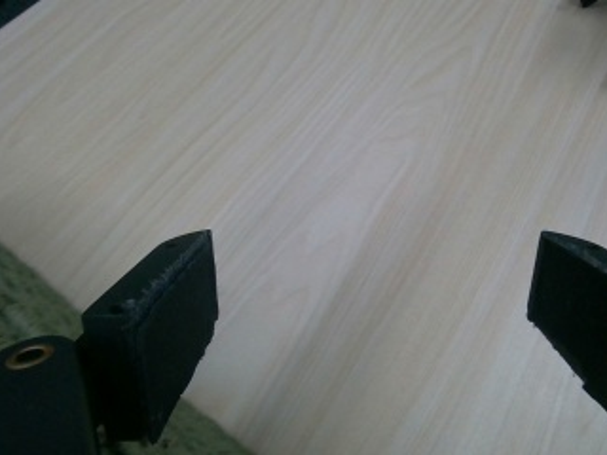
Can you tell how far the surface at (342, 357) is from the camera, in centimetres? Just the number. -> 23.5
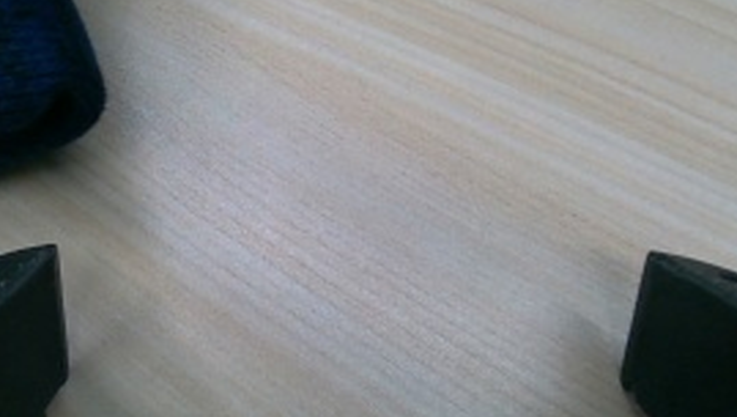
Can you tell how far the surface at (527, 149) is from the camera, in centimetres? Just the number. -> 12.6
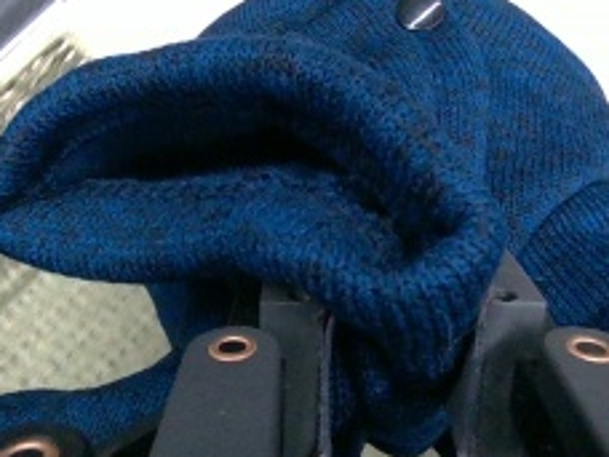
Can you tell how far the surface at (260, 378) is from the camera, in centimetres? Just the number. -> 6.7
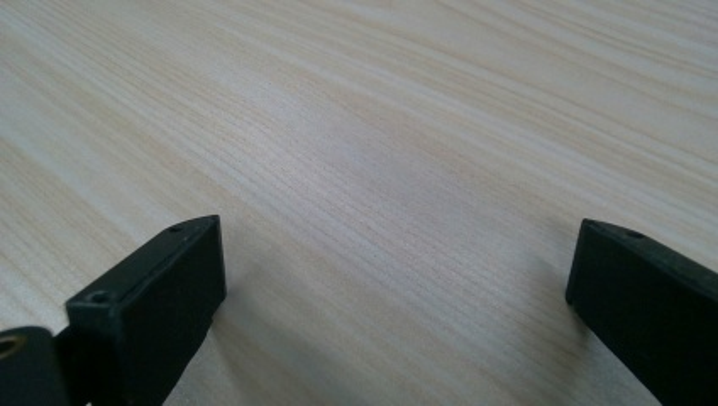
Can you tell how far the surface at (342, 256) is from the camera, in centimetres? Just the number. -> 10.5
